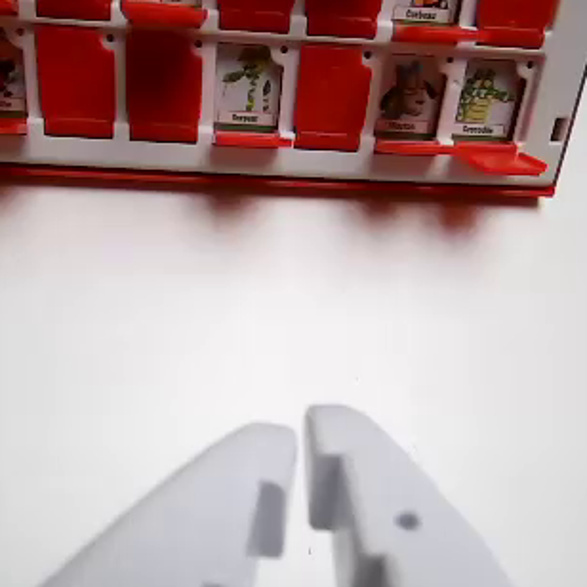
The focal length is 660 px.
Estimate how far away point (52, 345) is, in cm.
23.6
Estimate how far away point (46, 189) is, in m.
0.258
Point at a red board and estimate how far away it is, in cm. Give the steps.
Pixel: (75, 60)
Endpoints: (39, 83), (113, 80)
Size in the image = √((113 − 39)² + (83 − 80)²) = 74 px
True size ≈ 2.6 cm
Distance = focal length × true size / size in the image = 660 × 2.6 / 74 = 23.2 cm
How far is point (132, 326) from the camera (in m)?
0.242
